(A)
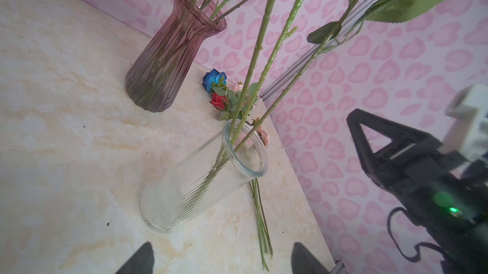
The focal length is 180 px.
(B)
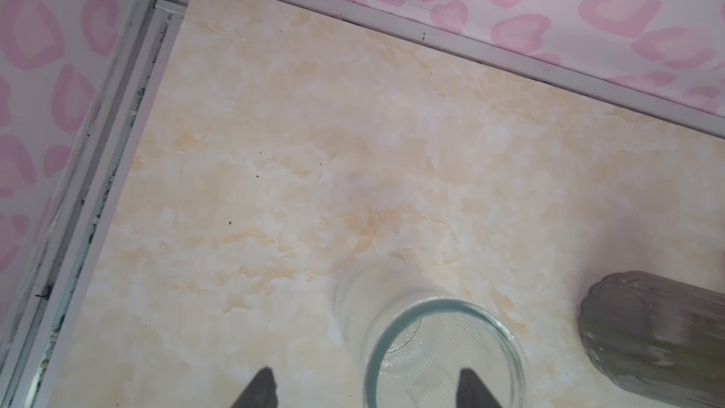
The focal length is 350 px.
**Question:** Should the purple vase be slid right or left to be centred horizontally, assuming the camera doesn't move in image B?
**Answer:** Left

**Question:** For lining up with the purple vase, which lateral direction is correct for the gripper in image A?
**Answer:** Left

